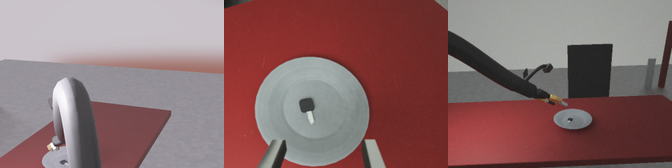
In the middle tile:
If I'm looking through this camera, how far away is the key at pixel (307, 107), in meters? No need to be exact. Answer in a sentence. The distance between the lens and the key at pixel (307, 107) is 0.27 m.
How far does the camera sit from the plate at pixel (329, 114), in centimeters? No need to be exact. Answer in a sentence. In this image, the depth of the plate at pixel (329, 114) is roughly 28 cm.
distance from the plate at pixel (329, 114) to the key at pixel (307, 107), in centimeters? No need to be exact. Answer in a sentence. The plate at pixel (329, 114) and the key at pixel (307, 107) are 4 cm apart.
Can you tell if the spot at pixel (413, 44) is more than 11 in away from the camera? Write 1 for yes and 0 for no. 1
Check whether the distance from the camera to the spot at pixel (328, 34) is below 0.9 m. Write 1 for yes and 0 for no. 1
